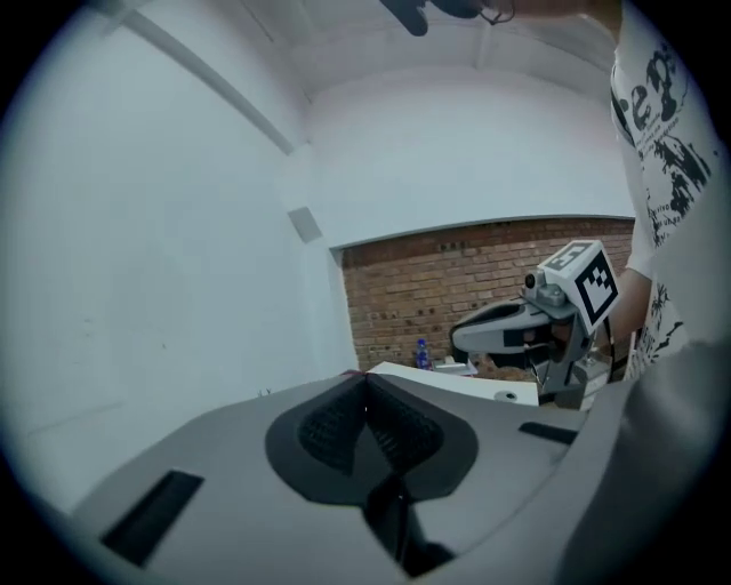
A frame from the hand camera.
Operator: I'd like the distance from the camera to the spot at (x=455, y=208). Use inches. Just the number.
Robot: 41.3
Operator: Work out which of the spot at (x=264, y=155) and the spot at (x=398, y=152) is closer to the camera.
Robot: spot at (x=264, y=155)
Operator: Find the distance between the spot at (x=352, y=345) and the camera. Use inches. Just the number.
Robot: 55.3
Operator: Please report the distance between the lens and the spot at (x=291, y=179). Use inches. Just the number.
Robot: 41.7
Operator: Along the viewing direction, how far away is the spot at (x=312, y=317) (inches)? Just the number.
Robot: 47.9
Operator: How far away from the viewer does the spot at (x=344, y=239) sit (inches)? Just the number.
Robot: 47.9
